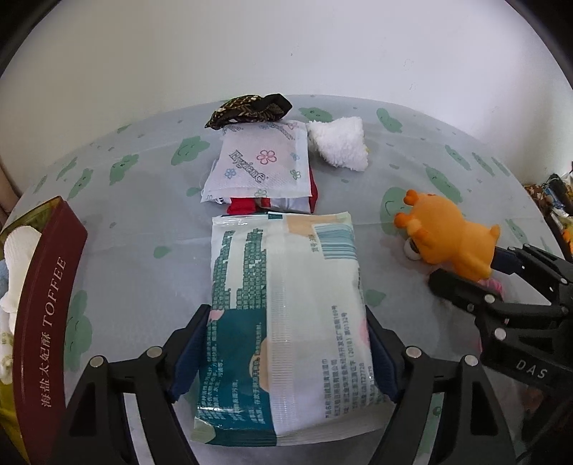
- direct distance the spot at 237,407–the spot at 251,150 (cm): 17.2
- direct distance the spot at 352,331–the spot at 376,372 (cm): 2.2
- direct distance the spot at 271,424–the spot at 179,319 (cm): 8.3
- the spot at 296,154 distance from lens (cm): 17.1
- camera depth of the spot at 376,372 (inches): 3.0
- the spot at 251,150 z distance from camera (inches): 6.5
